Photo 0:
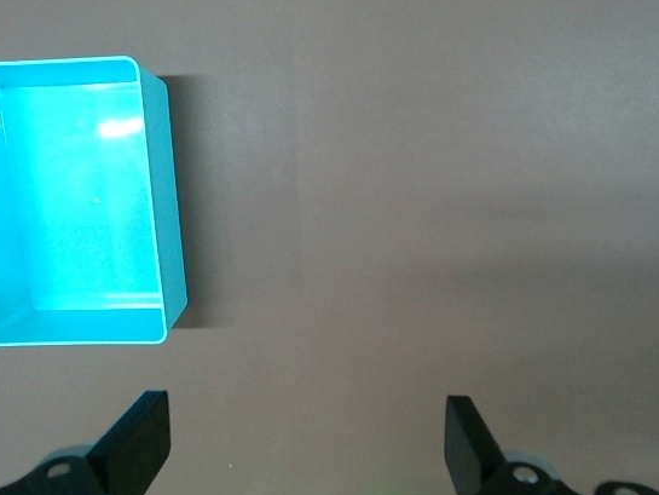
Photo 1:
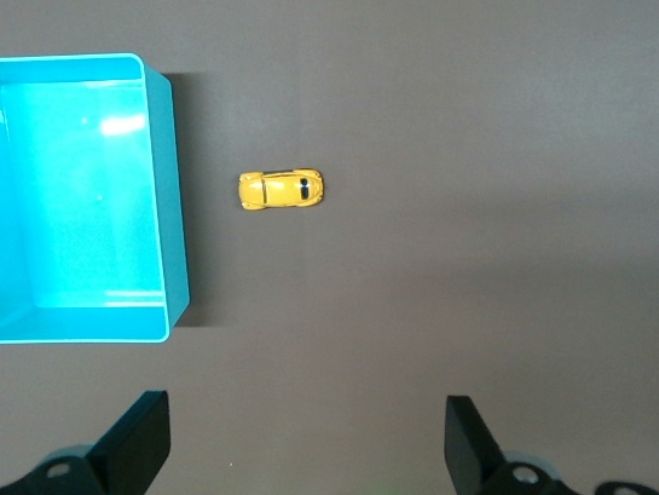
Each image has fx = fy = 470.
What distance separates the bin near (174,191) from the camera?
58.9 centimetres
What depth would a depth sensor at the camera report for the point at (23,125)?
60.8 centimetres
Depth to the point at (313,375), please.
66.0 centimetres
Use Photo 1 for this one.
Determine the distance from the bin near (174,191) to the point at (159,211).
6.6 centimetres
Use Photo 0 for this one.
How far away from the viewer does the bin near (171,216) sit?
58.9 centimetres
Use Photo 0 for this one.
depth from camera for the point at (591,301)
62.1 centimetres
